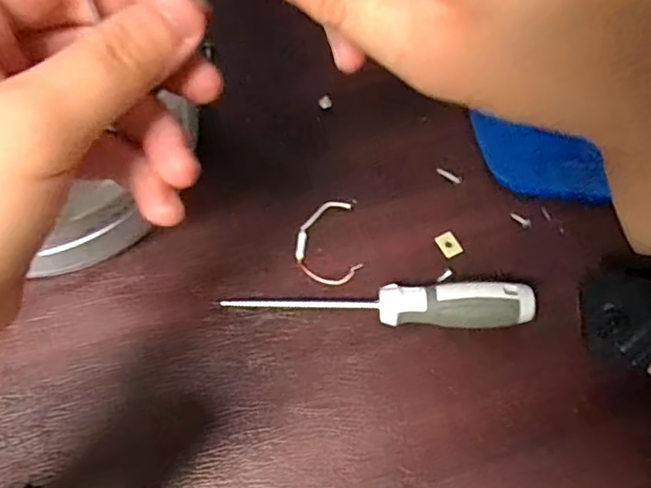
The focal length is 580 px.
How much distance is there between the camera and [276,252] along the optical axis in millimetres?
372

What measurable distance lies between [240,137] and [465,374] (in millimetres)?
215

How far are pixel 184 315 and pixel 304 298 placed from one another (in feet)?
0.243

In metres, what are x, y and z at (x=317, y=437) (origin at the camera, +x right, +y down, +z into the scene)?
(-0.005, 0.107, 0.322)

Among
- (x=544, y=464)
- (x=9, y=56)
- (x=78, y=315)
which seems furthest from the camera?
(x=78, y=315)

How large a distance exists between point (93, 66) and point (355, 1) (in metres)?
0.068

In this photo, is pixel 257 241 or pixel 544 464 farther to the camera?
pixel 257 241

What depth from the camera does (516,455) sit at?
0.314 m

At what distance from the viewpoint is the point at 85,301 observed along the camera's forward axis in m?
0.360

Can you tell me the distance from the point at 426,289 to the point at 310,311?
71mm

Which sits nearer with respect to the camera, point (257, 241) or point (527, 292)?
point (527, 292)

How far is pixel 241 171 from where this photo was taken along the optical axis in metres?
0.396

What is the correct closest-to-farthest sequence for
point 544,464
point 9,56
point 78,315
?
point 9,56
point 544,464
point 78,315

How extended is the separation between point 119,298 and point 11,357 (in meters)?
0.070

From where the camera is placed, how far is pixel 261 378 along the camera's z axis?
1.104ft

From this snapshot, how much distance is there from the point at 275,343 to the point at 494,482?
0.142 meters

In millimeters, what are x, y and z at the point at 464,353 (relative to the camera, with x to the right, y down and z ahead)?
(80, 64, 336)

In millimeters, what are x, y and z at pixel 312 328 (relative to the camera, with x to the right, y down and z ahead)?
(-8, 51, 348)

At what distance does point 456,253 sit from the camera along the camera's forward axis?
36.7 centimetres

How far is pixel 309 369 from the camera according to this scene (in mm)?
338

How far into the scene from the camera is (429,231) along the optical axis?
37.7 cm

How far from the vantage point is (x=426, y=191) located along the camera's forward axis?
0.390 meters

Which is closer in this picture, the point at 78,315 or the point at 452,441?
the point at 452,441
